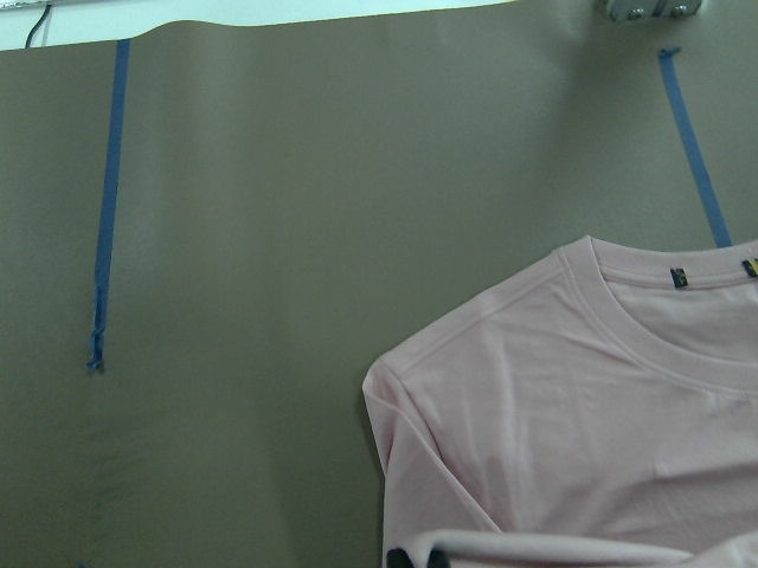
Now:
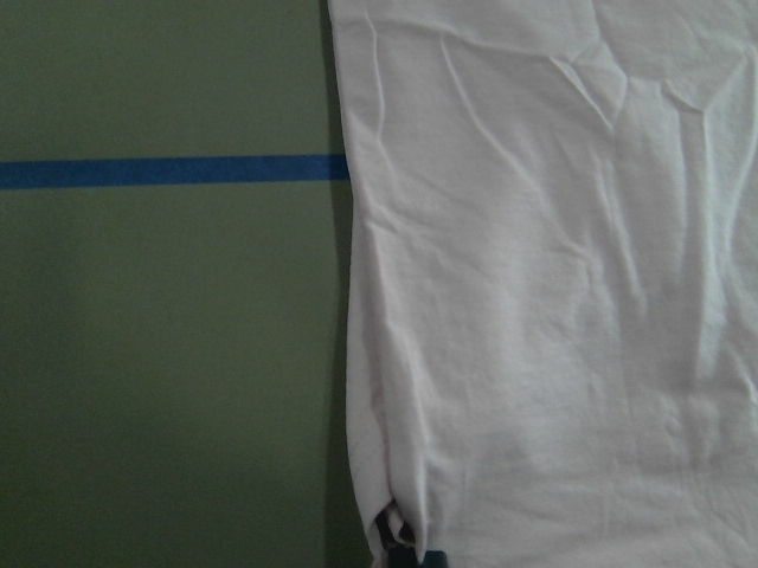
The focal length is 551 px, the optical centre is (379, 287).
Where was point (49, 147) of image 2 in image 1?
out of view
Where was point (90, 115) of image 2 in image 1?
out of view
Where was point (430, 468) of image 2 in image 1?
out of view
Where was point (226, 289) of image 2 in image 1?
out of view
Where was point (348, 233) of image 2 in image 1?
out of view
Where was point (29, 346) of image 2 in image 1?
out of view
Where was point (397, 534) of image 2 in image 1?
out of view
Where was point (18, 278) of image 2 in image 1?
out of view
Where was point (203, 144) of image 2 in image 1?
out of view
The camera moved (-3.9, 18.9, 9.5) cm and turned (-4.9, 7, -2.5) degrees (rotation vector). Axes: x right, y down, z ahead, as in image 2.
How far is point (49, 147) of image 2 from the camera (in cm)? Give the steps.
In image 1: out of view, so can't triangulate
Depth by eye ≈ 19.0 cm
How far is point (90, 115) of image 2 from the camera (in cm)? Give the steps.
In image 1: out of view, so can't triangulate
Depth by eye ≈ 19.4 cm
